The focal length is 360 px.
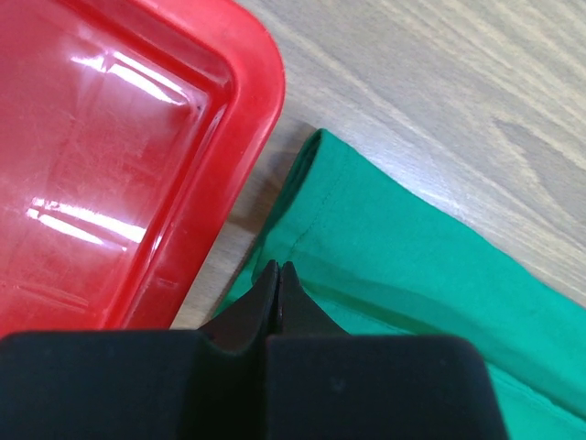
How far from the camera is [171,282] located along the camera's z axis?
0.104 m

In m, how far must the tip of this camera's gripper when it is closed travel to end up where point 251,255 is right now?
0.044

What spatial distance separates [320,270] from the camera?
198mm

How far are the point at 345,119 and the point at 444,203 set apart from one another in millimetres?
77

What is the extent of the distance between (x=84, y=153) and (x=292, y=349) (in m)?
0.163

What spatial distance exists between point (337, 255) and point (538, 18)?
0.537 ft

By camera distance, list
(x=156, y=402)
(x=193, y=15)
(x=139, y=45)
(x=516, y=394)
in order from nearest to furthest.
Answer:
(x=156, y=402) < (x=193, y=15) < (x=139, y=45) < (x=516, y=394)

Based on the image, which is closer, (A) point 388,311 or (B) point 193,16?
(B) point 193,16

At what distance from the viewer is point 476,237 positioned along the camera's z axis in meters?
0.214

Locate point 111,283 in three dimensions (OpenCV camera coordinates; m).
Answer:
(-0.092, 0.029, 0.177)

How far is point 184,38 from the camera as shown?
0.091 m

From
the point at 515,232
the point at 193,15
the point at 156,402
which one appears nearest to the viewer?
the point at 156,402

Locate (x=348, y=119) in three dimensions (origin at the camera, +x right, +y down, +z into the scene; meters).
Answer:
(0.027, -0.053, 0.181)

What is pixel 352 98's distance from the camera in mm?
179

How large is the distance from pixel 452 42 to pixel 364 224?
0.103 metres

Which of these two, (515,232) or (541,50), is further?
(515,232)

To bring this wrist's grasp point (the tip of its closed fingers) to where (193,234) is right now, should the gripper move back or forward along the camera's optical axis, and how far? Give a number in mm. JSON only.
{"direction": "back", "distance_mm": 47}

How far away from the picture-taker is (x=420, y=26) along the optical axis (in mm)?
176

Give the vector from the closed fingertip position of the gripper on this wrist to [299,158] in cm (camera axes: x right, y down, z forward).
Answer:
(0.9, -5.2, 2.9)

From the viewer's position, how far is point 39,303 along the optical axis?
0.173m

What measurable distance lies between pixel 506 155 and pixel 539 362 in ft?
0.508

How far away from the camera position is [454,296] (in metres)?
0.221

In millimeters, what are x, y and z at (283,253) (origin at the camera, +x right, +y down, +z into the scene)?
(-6, 15, 191)

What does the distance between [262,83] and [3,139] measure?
12.9 cm

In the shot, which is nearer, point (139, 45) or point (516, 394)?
point (139, 45)

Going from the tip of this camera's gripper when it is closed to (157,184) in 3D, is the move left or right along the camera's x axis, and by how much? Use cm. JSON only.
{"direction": "left", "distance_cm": 5.9}

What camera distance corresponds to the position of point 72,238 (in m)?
0.167
